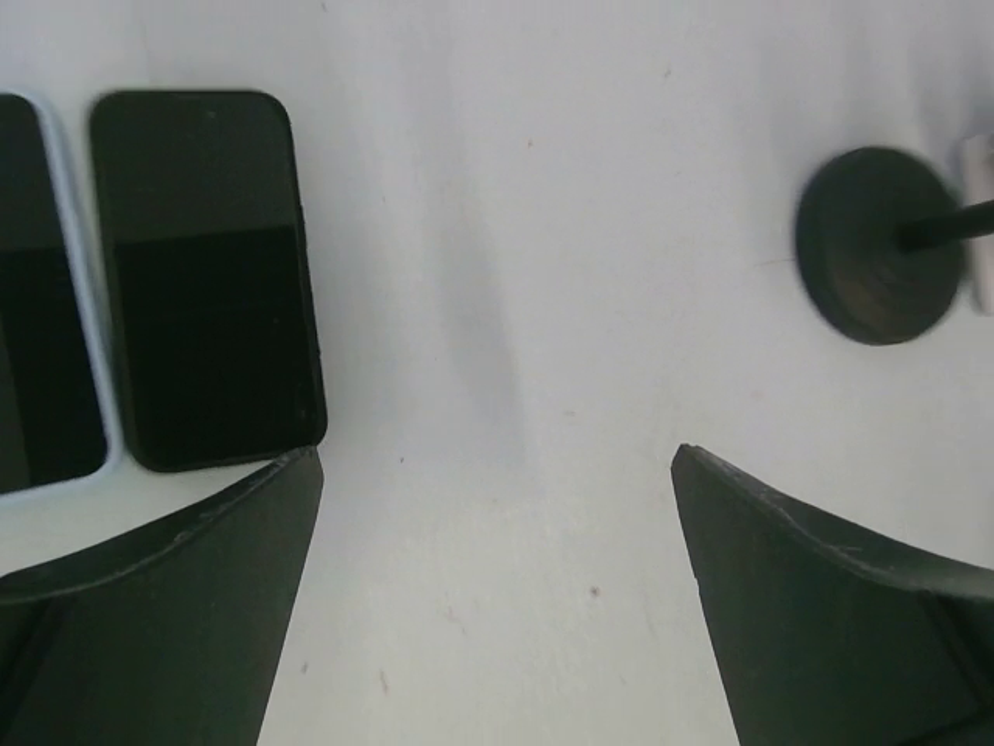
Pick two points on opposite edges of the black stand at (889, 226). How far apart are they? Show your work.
Actual span ≈ 10.4 cm
Edge pixels: (833, 325), (924, 165)
Span in the image = sqrt((924 - 833)^2 + (325 - 165)^2) = 184 px
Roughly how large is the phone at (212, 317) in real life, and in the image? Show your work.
Actual span ≈ 14.7 cm
Edge pixels: (186, 93), (229, 462)
Span in the image = sqrt((229 - 186)^2 + (462 - 93)^2) = 371 px
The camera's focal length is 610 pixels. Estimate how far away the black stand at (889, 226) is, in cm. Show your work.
Distance = focal length * actual span / span in the image = 610 * 10.4 / 184 = 34.5 cm
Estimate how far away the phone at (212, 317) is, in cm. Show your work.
Distance = focal length * actual span / span in the image = 610 * 14.7 / 371 = 24.2 cm
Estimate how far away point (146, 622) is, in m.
0.077
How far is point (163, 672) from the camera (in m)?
0.081
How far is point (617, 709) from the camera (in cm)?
29.0
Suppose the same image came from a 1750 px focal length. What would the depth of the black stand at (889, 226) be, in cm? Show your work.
Distance = focal length * actual span / span in the image = 1750 * 10.4 / 184 = 98.9 cm
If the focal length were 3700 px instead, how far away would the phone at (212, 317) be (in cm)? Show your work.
Distance = focal length * actual span / span in the image = 3700 * 14.7 / 371 = 146.6 cm
